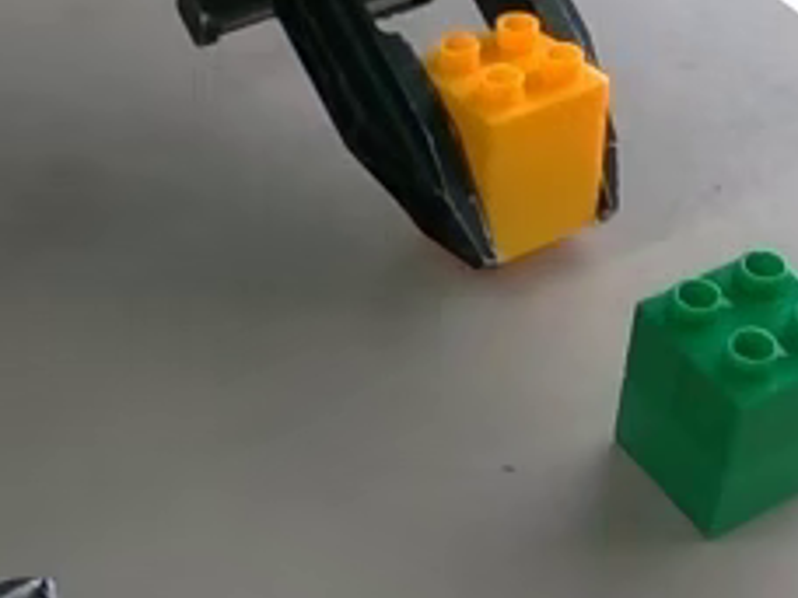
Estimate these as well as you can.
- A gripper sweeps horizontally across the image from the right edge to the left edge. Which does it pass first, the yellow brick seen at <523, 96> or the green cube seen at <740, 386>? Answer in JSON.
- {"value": "the green cube"}
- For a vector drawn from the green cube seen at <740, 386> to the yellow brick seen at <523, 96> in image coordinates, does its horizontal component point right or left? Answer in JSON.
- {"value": "left"}
